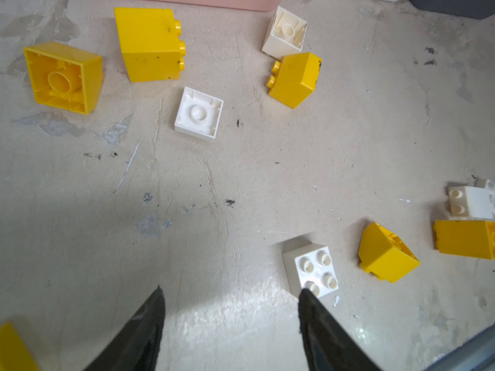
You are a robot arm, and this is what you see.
Scanning this photo from bottom to top, which of the white lego at pixel (x=200, y=107) or the yellow brick at pixel (x=148, y=30) do you reach last?
The yellow brick

If the screen darkens row by row starting at the bottom, which of the yellow brick at pixel (x=148, y=30) or the white lego at pixel (x=200, y=107) goes dark first?
The white lego

